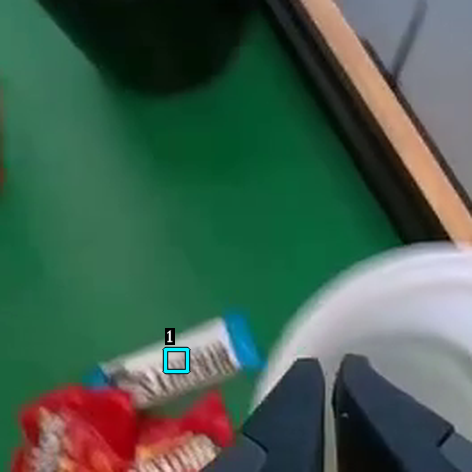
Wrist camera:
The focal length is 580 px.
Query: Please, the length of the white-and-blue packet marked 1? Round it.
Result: approx. 3 in
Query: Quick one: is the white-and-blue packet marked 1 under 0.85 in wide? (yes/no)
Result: no
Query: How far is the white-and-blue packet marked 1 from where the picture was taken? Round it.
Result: approx. 13 in
